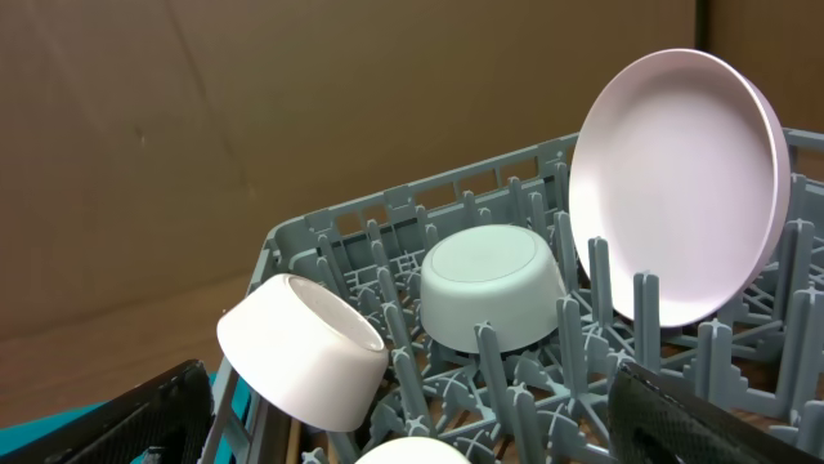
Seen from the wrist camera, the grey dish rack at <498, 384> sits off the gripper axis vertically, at 0.127 m down.
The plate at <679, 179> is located 0.280 m from the end effector's fingertips.
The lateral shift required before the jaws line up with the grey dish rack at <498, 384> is 0.057 m to the right.
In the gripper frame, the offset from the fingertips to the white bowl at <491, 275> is 0.055 m to the right, 0.075 m down and 0.176 m forward.
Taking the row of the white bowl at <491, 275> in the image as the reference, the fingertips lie below it.
